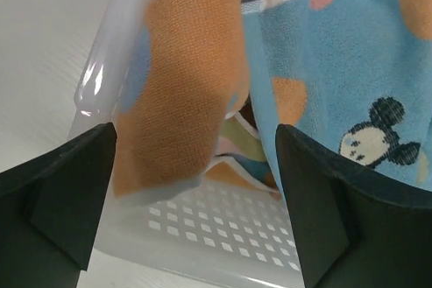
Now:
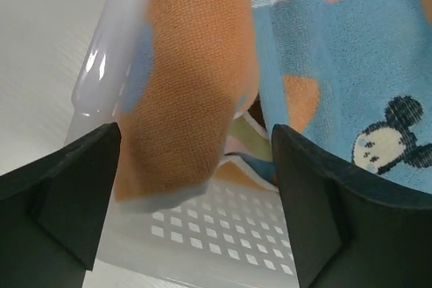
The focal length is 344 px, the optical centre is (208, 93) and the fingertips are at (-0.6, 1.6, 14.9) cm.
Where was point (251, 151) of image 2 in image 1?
[243, 152]
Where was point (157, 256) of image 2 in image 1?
[154, 247]
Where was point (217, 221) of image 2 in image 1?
[211, 218]
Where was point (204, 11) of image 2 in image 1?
[198, 17]
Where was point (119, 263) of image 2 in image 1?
[117, 255]
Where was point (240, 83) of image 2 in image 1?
[232, 83]
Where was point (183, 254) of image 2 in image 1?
[179, 246]
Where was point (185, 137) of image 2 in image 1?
[181, 132]
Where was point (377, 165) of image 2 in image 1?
[363, 164]
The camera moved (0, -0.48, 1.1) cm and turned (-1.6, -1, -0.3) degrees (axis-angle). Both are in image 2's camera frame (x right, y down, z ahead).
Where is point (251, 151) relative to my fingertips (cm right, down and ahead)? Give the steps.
Match in image 1: (243, 152)
Lens distortion: small
Corrected for the turn = (243, 152) rotated by (1.6, 1, 0.3) degrees = (249, 142)
Shift in y = 142 - 151 = -9 px, too small to triangulate
Estimated depth: about 22.6 cm
Right of the camera = (x - centre x) * depth / focal length = (251 - 208) * 22.6 / 344 = 2.8 cm
Down from the camera = (y - centre y) * depth / focal length = (151 - 93) * 22.6 / 344 = 3.8 cm
Offset = (right, down, depth) - fingertips = (2.8, 3.8, 22.6) - (-0.6, 1.6, 14.9) = (3.4, 2.2, 7.7) cm
Between the fingers? no
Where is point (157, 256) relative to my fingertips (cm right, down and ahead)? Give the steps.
Match in image 1: (154, 247)
Lens distortion: small
Corrected for the turn = (154, 247) rotated by (1.6, 1, 0.3) degrees = (160, 235)
Shift in y = 235 - 256 = -21 px
Pixels from centre = 235 - 93 = 142 px
Depth = (focal length * move down - pixels from centre * move ahead) / shift = (344 * (-0.48) - 142 * 1.1) / (-21) = (-165.12 - 156.2) / (-21) = -321.32 / (-21) = 15.3 cm
Right of the camera = (x - centre x) * depth / focal length = (157 - 208) * 15.3 / 344 = -2.3 cm
Down from the camera = (y - centre y) * depth / focal length = (256 - 93) * 15.3 / 344 = 7.2 cm
Offset = (right, down, depth) - fingertips = (-2.3, 7.2, 15.3) - (-0.6, 1.6, 14.9) = (-1.7, 5.6, 0.4) cm
Between the fingers? no
